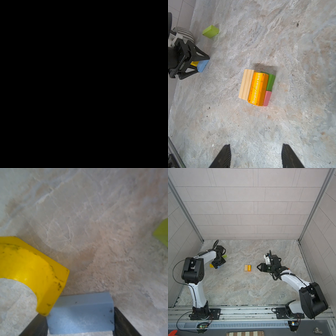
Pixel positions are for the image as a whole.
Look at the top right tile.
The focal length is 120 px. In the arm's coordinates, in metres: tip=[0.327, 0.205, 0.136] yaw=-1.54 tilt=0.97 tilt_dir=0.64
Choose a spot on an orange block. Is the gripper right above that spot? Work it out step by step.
Orange block: at (258, 89)
Spot straight below the gripper: (303, 136)
Error right in the image ≈ -0.063 m
Error up in the image ≈ 0.075 m
Image right, in the arm's axes = (cos(yaw), sin(yaw)) = (cos(-1.54), sin(-1.54)) = (0.031, -1.000)
Image up, in the arm's axes = (-sin(yaw), cos(yaw)) = (1.000, 0.031)
Move = error right * image right + error up * image up = -0.063 * (0.031, -1.000) + 0.075 * (1.000, 0.031) = (0.073, 0.065) m
Target = tip + move = (0.327, 0.205) + (0.073, 0.065) = (0.400, 0.270) m
Distance to move = sqrt(0.073^2 + 0.065^2) = 0.098 m
Lined up (within 0.02 m)? 0.098 >= 0.02, so no
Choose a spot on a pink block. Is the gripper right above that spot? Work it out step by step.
Pink block: at (267, 98)
Spot straight below the gripper: (303, 136)
Error right in the image ≈ -0.058 m
Error up in the image ≈ 0.062 m
Image right, in the arm's axes = (cos(yaw), sin(yaw)) = (cos(-1.54), sin(-1.54)) = (0.031, -1.000)
Image up, in the arm's axes = (-sin(yaw), cos(yaw)) = (1.000, 0.031)
Move = error right * image right + error up * image up = -0.058 * (0.031, -1.000) + 0.062 * (1.000, 0.031) = (0.060, 0.060) m
Target = tip + move = (0.327, 0.205) + (0.060, 0.060) = (0.387, 0.265) m
Distance to move = sqrt(0.060^2 + 0.060^2) = 0.085 m
Lined up (within 0.02 m)? 0.085 >= 0.02, so no
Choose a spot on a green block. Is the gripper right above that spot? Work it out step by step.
Green block: at (271, 81)
Spot straight below the gripper: (303, 136)
Error right in the image ≈ -0.046 m
Error up in the image ≈ 0.090 m
Image right, in the arm's axes = (cos(yaw), sin(yaw)) = (cos(-1.54), sin(-1.54)) = (0.031, -1.000)
Image up, in the arm's axes = (-sin(yaw), cos(yaw)) = (1.000, 0.031)
Move = error right * image right + error up * image up = -0.046 * (0.031, -1.000) + 0.090 * (1.000, 0.031) = (0.089, 0.049) m
Target = tip + move = (0.327, 0.205) + (0.089, 0.049) = (0.416, 0.254) m
Distance to move = sqrt(0.089^2 + 0.049^2) = 0.102 m
Lined up (within 0.02 m)? 0.102 >= 0.02, so no
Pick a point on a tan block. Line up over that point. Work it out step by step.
Tan block: at (246, 84)
Spot straight below the gripper: (303, 136)
Error right in the image ≈ -0.093 m
Error up in the image ≈ 0.090 m
Image right, in the arm's axes = (cos(yaw), sin(yaw)) = (cos(-1.54), sin(-1.54)) = (0.031, -1.000)
Image up, in the arm's axes = (-sin(yaw), cos(yaw)) = (1.000, 0.031)
Move = error right * image right + error up * image up = -0.093 * (0.031, -1.000) + 0.090 * (1.000, 0.031) = (0.087, 0.096) m
Target = tip + move = (0.327, 0.205) + (0.087, 0.096) = (0.414, 0.301) m
Distance to move = sqrt(0.087^2 + 0.096^2) = 0.130 m
Already lined up (within 0.02 m)? 0.130 >= 0.02, so no
